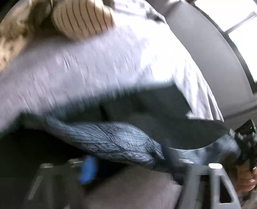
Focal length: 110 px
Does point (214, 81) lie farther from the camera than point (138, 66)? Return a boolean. true
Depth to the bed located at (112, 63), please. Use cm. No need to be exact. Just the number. 34
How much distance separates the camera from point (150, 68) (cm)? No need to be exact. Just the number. 40
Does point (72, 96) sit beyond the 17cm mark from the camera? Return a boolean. true
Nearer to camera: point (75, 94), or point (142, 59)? point (75, 94)
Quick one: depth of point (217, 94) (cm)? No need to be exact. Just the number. 70
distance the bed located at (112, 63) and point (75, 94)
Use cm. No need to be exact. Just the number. 16
